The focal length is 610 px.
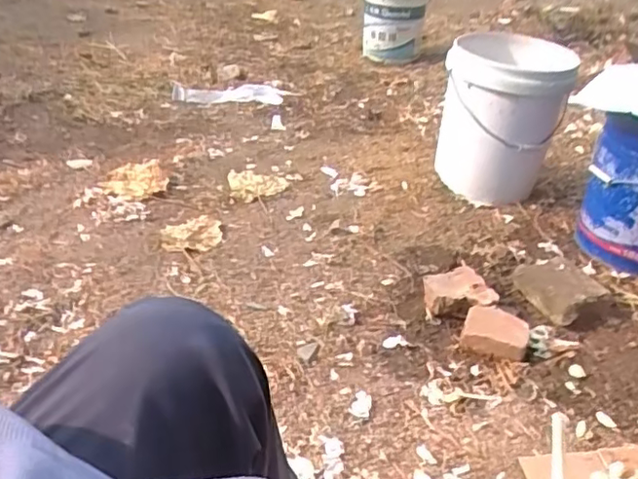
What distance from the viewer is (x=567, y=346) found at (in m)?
1.14

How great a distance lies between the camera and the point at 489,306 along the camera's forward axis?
117.3 cm

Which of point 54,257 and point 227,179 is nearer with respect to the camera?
point 54,257

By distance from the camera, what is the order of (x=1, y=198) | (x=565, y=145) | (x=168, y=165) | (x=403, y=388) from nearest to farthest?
(x=403, y=388) < (x=1, y=198) < (x=168, y=165) < (x=565, y=145)

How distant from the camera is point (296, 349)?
3.576 ft

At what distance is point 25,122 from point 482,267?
155.2 centimetres

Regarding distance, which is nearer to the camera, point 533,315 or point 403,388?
point 403,388

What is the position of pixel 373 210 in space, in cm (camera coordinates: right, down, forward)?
(13.8, -7.3, 153.5)

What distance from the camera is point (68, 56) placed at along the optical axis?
2592 mm

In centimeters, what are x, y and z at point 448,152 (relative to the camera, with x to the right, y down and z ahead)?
(35.2, -23.7, 165.0)

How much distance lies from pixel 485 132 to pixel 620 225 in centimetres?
42.1

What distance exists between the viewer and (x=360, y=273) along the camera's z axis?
132.0cm

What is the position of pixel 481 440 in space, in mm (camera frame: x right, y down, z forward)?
(252, 311, 940)

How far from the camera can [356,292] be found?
4.114ft

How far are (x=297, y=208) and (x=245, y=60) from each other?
1.37 metres

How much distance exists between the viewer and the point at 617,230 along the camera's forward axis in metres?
1.34

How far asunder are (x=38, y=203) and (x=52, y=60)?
1.32 meters

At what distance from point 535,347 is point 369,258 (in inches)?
16.08

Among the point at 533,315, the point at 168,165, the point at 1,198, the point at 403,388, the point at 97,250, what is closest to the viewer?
the point at 403,388

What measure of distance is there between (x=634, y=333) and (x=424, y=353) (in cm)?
43.3

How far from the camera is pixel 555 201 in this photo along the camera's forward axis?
1.67m

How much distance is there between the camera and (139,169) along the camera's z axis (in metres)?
1.64
